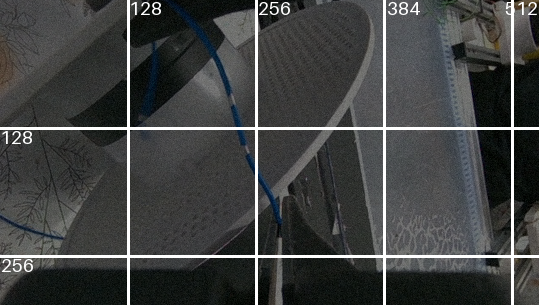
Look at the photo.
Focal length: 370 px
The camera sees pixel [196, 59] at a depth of 15.0 cm.
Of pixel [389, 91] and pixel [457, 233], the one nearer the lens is pixel [389, 91].
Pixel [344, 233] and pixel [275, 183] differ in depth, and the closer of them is pixel [275, 183].
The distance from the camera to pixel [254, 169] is 12.0 cm.
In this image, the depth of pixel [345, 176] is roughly 43.6 cm.
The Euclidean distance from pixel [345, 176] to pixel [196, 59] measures 31.7 cm.
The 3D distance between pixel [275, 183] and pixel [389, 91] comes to 46.7 cm.
